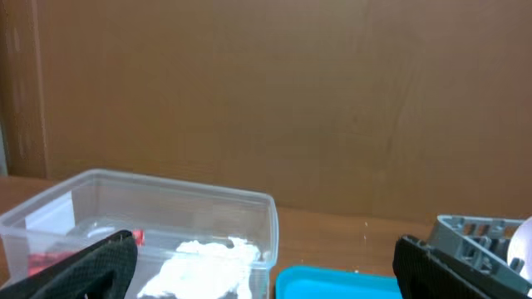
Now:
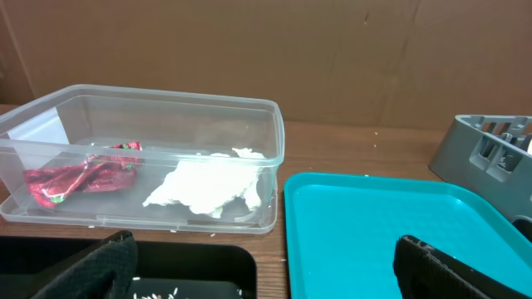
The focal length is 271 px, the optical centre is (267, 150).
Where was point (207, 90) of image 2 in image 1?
[209, 174]
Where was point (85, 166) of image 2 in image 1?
hidden
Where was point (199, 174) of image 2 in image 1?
[196, 269]
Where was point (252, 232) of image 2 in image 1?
out of view
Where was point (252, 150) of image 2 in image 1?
[247, 241]
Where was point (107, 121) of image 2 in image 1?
[113, 202]
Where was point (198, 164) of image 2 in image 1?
[196, 260]
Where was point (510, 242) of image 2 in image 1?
out of view
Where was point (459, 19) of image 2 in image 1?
[434, 127]
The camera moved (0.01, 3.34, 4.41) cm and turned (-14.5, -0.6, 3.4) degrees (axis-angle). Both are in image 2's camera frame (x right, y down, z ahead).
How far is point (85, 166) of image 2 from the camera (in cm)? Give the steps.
In image 1: hidden, so can't triangulate
Estimated depth ≈ 27.8 cm
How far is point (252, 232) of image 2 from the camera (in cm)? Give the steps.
In image 1: out of view, so can't triangulate
Estimated depth ≈ 31.7 cm
